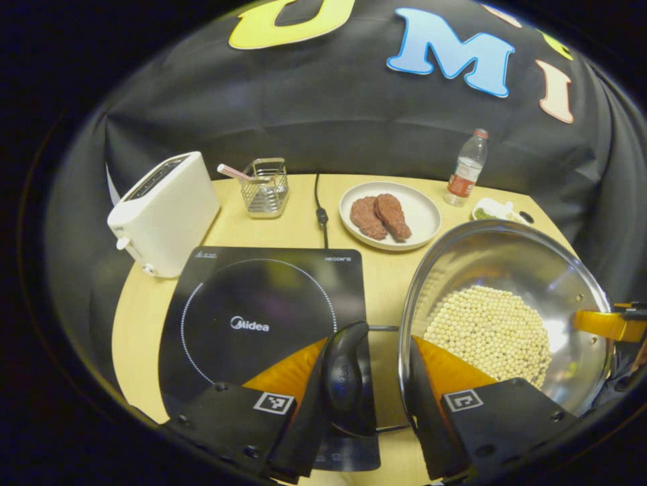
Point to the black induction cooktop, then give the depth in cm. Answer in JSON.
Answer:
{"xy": [257, 318], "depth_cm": 23.6}

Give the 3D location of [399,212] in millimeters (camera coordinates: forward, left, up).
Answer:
(402, -148, 68)

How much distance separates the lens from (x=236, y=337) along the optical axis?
0.22 m

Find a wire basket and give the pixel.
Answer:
[264, 189]

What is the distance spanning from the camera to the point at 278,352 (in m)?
0.21

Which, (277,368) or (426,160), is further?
(426,160)

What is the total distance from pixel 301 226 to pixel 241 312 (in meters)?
0.23

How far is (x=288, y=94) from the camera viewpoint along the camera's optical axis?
366mm

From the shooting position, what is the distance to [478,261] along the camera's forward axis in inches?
6.97

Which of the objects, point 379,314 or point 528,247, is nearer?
point 528,247

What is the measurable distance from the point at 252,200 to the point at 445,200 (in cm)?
44.6

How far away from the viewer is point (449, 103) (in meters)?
0.33

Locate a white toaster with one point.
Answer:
(163, 212)

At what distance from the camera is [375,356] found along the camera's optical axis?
0.23m

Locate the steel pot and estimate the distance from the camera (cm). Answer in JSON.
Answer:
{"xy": [507, 260], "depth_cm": 17.0}

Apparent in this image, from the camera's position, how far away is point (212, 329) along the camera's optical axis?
0.22 m

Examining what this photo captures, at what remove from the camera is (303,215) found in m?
0.44

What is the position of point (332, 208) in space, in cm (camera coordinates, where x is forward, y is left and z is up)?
(44.7, -1.8, 8.1)

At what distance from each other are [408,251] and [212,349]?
35.0 centimetres

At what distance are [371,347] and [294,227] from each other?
278 millimetres

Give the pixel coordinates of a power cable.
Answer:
(321, 216)

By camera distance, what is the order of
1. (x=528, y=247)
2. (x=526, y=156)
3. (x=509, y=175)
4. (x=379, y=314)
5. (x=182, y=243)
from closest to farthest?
(x=528, y=247) → (x=379, y=314) → (x=182, y=243) → (x=526, y=156) → (x=509, y=175)

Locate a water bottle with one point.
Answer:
(466, 169)
